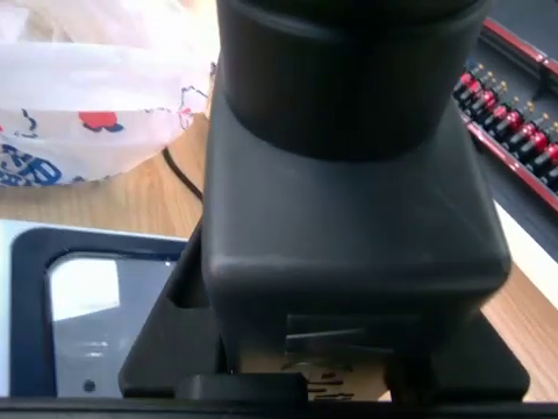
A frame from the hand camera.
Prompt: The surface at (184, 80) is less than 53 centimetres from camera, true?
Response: Yes.

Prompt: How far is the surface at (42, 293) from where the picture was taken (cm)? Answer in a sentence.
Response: From the viewpoint of this photo, the surface at (42, 293) is 11.2 centimetres away.

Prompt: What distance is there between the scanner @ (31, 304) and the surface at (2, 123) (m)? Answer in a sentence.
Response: The Euclidean distance from the scanner @ (31, 304) to the surface at (2, 123) measures 0.101 metres.

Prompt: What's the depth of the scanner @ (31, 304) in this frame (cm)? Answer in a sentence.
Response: Measured from the camera, the scanner @ (31, 304) is 10.8 centimetres away.

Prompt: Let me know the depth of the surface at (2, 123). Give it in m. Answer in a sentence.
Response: The surface at (2, 123) is at a depth of 0.165 metres.

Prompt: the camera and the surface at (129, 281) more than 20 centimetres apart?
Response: No.

